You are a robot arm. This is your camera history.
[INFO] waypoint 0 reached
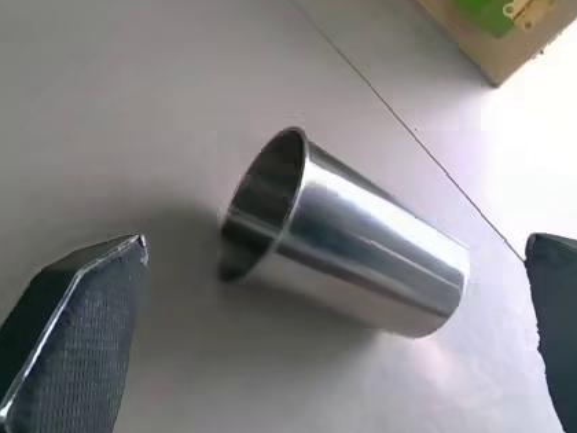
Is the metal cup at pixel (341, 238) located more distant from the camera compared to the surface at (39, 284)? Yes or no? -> yes
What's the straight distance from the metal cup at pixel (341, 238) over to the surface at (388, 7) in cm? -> 24.5
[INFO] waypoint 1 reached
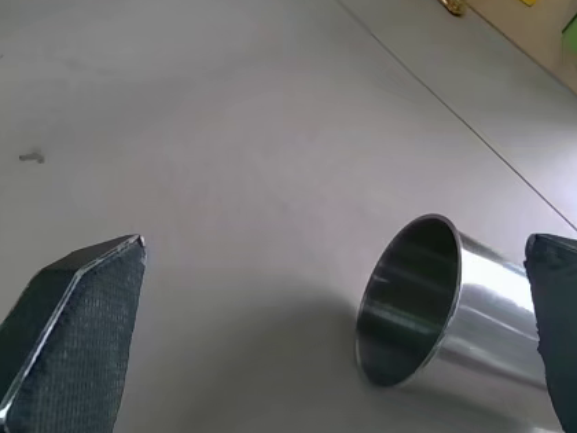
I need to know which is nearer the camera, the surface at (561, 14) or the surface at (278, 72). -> surface at (278, 72)
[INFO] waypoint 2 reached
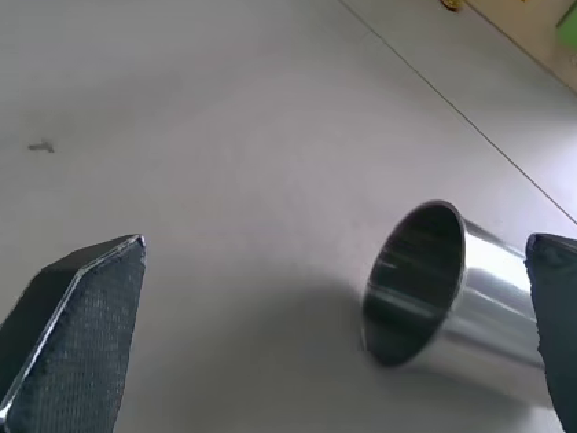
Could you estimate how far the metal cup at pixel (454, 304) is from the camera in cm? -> 16.0
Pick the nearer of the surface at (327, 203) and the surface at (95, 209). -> surface at (95, 209)
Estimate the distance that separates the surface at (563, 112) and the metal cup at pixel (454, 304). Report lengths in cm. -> 24.1
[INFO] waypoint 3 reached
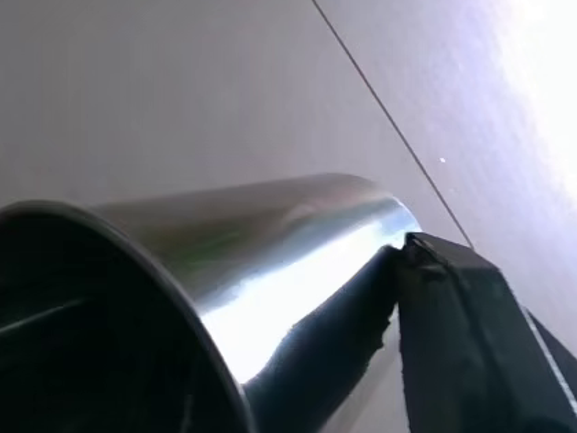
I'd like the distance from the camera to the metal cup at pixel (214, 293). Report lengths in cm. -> 6.4
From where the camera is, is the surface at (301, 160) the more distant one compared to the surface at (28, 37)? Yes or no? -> yes
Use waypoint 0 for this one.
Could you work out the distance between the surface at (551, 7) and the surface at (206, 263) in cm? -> 27.4
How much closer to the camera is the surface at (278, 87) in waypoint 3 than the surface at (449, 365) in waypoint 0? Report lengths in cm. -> 5.2
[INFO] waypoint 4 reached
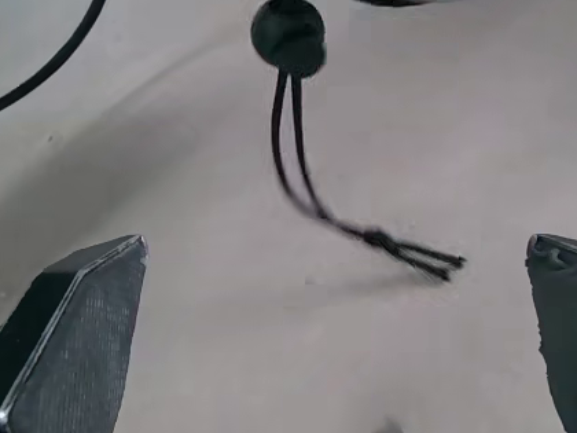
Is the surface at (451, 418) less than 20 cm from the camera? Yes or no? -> yes
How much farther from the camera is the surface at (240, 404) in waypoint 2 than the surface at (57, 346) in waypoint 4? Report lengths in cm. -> 10.1
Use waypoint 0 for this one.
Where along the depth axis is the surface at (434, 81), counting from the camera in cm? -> 34.1
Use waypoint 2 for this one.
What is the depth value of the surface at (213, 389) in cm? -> 16.7
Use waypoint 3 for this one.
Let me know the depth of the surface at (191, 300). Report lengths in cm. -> 6.1
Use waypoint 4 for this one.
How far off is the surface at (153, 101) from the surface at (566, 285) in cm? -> 22.3
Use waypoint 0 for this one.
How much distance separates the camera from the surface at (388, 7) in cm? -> 35.9
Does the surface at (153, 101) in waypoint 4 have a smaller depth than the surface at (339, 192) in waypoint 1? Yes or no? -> no
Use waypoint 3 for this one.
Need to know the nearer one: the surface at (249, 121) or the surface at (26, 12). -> surface at (26, 12)
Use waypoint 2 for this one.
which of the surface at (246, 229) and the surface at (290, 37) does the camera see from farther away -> surface at (290, 37)
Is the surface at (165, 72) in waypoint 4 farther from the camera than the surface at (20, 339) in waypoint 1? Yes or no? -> yes
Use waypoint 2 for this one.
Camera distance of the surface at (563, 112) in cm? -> 34.3
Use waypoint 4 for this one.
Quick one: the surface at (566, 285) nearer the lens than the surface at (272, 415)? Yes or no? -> yes
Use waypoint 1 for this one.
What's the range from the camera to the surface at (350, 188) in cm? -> 23.7
